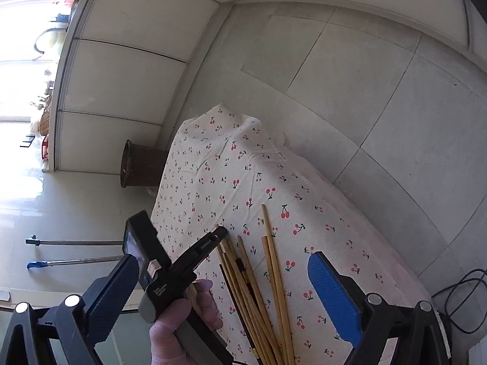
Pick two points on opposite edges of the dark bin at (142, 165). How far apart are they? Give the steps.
Real size ≈ 21.6 cm
Edge pixels: (136, 186), (147, 146)
Size in pixels = √((147 - 136)² + (186 - 146)²) = 41 px
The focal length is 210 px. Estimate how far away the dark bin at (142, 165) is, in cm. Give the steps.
Distance from the camera = focal length · real size / size in pixels = 210 · 21.6 / 41 = 110.6 cm
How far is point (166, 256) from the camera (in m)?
0.220
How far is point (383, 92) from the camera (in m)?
0.327
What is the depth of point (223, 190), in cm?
35.8
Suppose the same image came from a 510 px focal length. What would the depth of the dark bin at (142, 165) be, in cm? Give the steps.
Distance from the camera = focal length · real size / size in pixels = 510 · 21.6 / 41 = 268.7 cm
